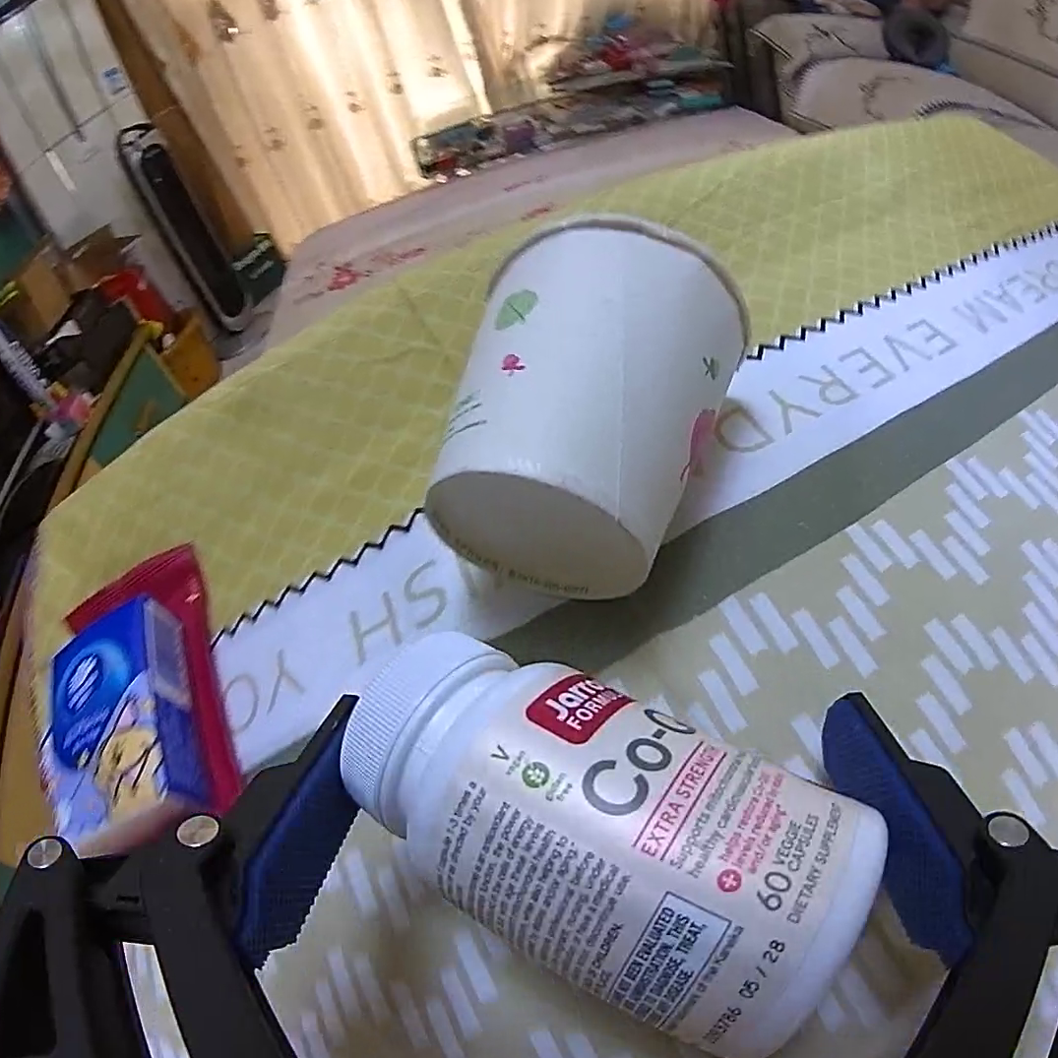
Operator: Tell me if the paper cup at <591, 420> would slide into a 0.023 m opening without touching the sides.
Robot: No
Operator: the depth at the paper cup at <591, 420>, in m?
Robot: That's 0.107 m.
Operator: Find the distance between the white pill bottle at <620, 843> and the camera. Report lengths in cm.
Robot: The white pill bottle at <620, 843> sits about 7.3 cm away.
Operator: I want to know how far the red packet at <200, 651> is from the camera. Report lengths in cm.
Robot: Looks like 14.8 cm.
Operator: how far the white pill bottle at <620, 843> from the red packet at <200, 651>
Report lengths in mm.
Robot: That's roughly 140 mm.
